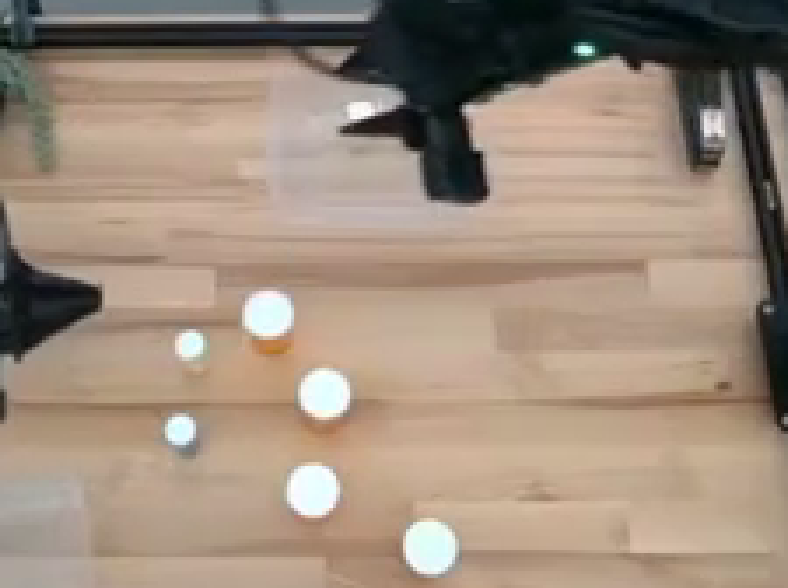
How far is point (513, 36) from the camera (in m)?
0.686
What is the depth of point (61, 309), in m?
0.879
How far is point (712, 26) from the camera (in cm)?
61.3
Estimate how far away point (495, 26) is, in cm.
69.2
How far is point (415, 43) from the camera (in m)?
0.672
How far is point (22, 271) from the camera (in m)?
0.886
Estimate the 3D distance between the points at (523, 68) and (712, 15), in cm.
12.2
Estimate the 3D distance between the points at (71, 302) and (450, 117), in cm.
34.8
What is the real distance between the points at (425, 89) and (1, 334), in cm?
39.7
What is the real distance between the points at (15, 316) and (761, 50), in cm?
55.9
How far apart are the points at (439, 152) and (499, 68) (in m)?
0.065
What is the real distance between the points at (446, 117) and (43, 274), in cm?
36.3
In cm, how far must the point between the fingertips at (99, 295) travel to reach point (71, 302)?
2.6
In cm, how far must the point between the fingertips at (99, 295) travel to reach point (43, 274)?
4.7
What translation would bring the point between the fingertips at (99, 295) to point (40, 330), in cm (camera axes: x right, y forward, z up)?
-4.5, -1.3, -2.7
